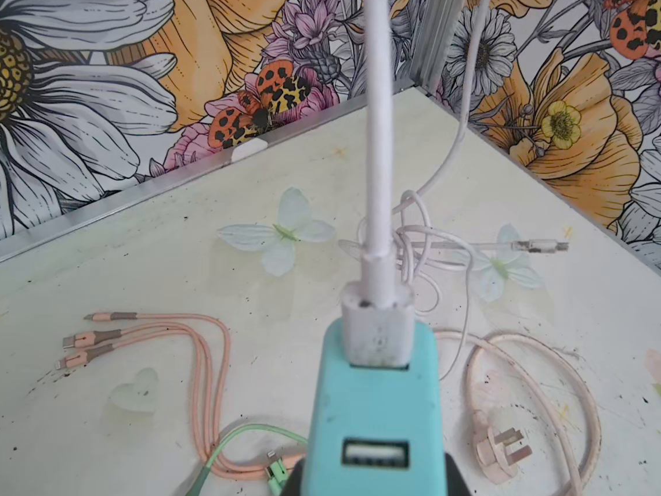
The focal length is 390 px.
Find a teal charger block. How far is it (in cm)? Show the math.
Position in the image: (373, 475)
Opposite edges: (309, 442), (443, 447)
Size in the image = √((443 − 309)² + (447 − 442)²) = 134 px
Actual size ≈ 2.5 cm
Distance from the camera = focal length × actual size ÷ size in the image = 390 × 2.5 ÷ 134 = 7.3 cm
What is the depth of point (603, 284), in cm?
45.8
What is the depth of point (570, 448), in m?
0.324
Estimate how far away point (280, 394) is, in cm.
32.2
